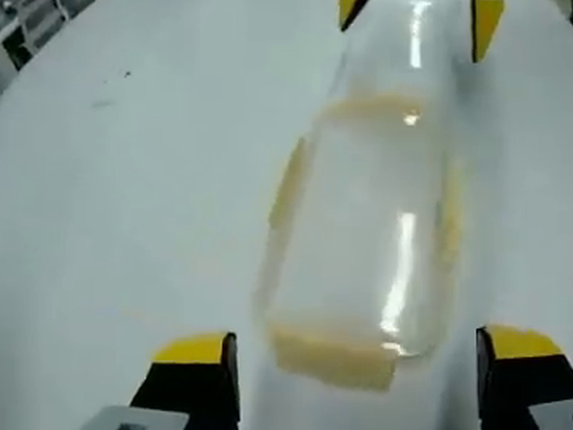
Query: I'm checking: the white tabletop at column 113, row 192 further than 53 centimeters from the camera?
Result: no
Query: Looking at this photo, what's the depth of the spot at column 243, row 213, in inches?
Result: 9.1 inches
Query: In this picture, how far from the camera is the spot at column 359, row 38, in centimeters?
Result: 31.7 centimeters
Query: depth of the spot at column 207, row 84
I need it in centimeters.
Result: 32.6 centimeters
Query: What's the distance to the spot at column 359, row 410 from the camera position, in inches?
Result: 6.0 inches
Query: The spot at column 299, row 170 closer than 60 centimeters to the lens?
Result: yes
